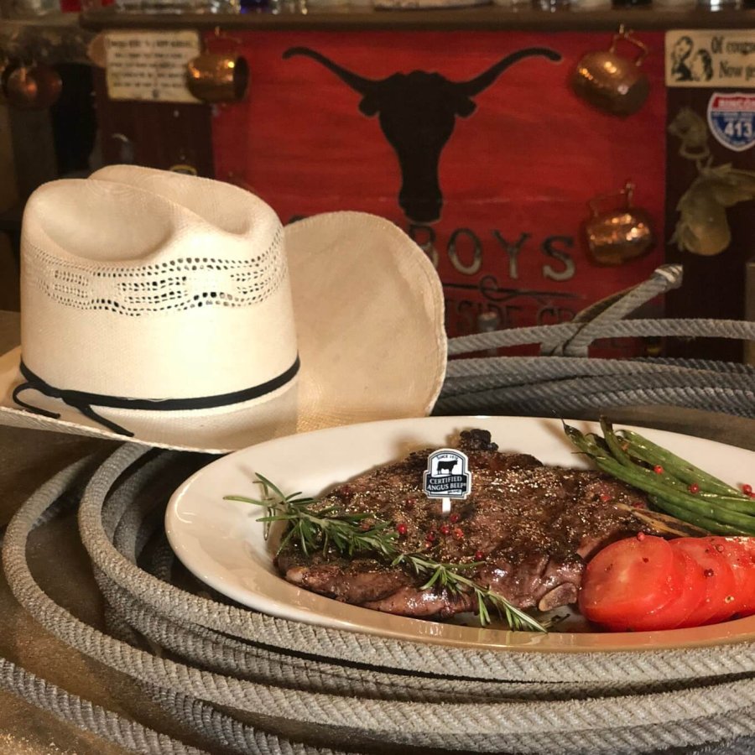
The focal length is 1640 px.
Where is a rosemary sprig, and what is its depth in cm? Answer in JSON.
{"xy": [377, 544], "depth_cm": 95.9}
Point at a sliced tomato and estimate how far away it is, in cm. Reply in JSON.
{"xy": [630, 581], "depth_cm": 91.0}
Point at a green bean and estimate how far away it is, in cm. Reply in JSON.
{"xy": [678, 465], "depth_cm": 102.3}
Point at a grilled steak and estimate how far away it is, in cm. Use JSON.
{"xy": [479, 528], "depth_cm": 97.9}
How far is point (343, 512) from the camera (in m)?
0.999
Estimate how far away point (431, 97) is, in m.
2.374
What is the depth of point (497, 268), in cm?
242.2
